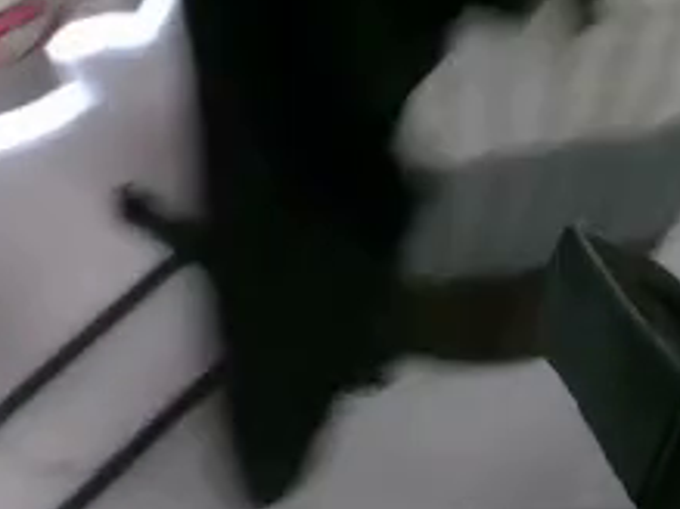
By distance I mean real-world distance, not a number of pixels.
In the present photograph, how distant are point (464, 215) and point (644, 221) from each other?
179mm

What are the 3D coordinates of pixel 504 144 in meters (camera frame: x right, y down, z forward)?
(0.116, -0.082, 0.823)

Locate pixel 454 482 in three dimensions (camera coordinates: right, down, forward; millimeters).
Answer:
(104, 223, 1033)

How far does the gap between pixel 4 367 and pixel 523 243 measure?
552mm

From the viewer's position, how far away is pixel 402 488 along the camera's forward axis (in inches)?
40.26

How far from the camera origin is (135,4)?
1445mm

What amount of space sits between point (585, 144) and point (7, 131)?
75.9cm

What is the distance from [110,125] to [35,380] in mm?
391

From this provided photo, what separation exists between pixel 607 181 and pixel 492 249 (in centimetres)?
10.8

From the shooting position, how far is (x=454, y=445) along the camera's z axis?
1.06m

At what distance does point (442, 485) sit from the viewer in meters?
1.03

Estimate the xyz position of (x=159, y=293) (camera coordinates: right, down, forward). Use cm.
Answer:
(-20.5, 4.5, 114.4)

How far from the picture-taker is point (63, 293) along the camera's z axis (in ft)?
3.75

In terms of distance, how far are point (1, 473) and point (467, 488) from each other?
1.510ft

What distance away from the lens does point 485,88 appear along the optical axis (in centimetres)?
77.8

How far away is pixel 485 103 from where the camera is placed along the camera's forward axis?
31.01 inches

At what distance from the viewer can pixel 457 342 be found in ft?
3.50

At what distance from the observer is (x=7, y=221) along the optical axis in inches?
47.40
